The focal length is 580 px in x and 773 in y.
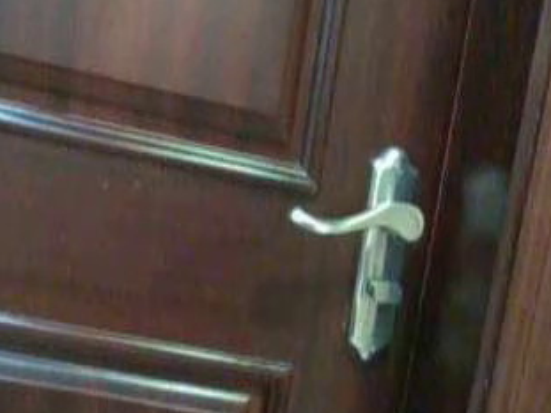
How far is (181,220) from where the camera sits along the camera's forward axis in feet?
1.73

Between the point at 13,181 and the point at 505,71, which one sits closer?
the point at 13,181

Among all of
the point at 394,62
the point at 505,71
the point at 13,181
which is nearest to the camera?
the point at 13,181

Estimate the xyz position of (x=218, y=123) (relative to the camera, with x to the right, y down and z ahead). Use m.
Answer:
(-0.053, -0.056, 0.534)

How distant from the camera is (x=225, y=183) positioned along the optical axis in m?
0.54

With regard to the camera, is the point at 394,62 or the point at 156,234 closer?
the point at 156,234

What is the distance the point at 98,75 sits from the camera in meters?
0.51

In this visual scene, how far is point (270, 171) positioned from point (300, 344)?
0.13 metres

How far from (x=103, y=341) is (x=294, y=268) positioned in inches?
7.40

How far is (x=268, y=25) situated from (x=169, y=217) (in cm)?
15.6

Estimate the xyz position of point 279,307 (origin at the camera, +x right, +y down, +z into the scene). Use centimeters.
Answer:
(0.2, 7.3, 55.6)

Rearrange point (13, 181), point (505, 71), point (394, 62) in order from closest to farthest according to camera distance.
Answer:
point (13, 181) < point (505, 71) < point (394, 62)

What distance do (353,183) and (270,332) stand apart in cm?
13.1

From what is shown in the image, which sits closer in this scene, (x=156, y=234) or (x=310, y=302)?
(x=156, y=234)

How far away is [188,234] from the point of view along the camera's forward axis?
531mm

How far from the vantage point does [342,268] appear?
1.868ft

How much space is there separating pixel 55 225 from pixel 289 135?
0.22 m

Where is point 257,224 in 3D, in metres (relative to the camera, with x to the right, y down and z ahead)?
(-0.018, 0.013, 0.547)

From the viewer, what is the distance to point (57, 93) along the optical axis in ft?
1.63

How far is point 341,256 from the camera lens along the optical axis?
568mm

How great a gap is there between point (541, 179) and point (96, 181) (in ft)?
1.18

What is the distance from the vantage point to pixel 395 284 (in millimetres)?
563

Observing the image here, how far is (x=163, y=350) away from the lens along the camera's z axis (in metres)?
0.53
